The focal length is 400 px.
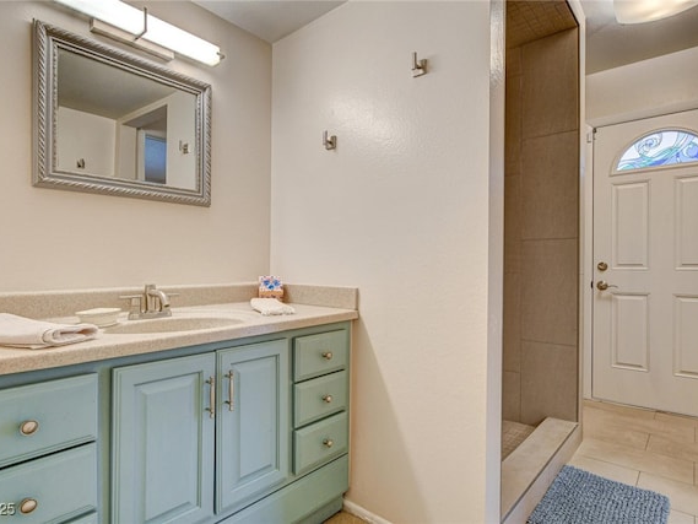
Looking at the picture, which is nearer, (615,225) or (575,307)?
(575,307)

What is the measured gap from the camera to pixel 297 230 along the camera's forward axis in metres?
2.01

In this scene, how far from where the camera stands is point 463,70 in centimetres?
144

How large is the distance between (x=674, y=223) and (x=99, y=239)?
11.0ft

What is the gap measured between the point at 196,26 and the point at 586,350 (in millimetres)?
3291

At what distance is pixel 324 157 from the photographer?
1.88 meters

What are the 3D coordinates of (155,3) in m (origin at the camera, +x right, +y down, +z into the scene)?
(-0.83, -1.10, 1.68)

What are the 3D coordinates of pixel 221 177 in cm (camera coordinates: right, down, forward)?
(-63, -42, 194)

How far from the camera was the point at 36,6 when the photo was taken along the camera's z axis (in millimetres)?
1361

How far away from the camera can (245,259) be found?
2.04 meters

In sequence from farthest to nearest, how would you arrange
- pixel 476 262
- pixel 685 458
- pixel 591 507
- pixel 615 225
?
pixel 615 225 > pixel 685 458 > pixel 591 507 > pixel 476 262

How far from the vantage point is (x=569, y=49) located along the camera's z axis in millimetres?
2300

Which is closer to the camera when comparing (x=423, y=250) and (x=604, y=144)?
(x=423, y=250)

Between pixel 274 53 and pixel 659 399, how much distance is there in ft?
10.9

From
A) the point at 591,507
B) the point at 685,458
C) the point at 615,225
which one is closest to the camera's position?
the point at 591,507

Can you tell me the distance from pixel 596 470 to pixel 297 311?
1.72 m

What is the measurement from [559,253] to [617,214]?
968 millimetres

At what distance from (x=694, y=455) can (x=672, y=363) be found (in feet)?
2.41

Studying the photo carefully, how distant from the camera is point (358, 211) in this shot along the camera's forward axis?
174 cm

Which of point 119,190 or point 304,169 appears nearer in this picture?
point 119,190

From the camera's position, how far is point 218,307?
5.97 feet

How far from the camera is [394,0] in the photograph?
1.64m

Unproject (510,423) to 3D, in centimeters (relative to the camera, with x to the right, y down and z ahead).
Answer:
(98, 98, 245)
